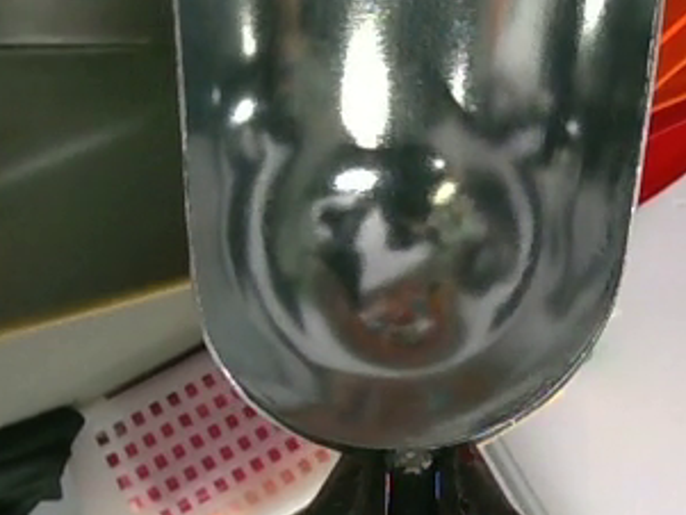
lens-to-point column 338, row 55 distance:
112 mm.
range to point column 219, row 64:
115 mm.
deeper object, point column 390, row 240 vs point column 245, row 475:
Point column 245, row 475.
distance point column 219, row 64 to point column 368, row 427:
51 mm.
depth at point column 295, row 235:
117 mm.
